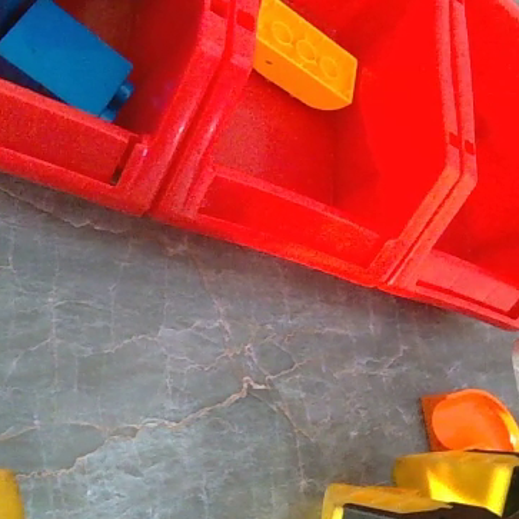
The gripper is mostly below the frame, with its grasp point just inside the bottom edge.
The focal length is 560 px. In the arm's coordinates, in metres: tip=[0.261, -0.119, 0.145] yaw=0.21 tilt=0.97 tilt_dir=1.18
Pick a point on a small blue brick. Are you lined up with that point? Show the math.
Small blue brick: at (50, 53)
Going straight down, the gripper lands at: (52, 479)
Error right in the image ≈ -0.026 m
Error up in the image ≈ 0.142 m
Image right, in the arm's axes = (cos(yaw), sin(yaw)) = (cos(0.21), sin(0.21)) = (0.978, 0.208)
Image up, in the arm's axes = (-sin(yaw), cos(yaw)) = (-0.208, 0.978)
Move = error right × image right + error up × image up = -0.026 × (0.978, 0.208) + 0.142 × (-0.208, 0.978) = (-0.055, 0.133) m
Goal = tip + move = (0.261, -0.119) + (-0.055, 0.133) = (0.206, 0.014) m
Length of the move = √((-0.055)² + 0.133²) = 0.144 m
Lined up (within 0.02 m)? 0.144 ≥ 0.02, so no
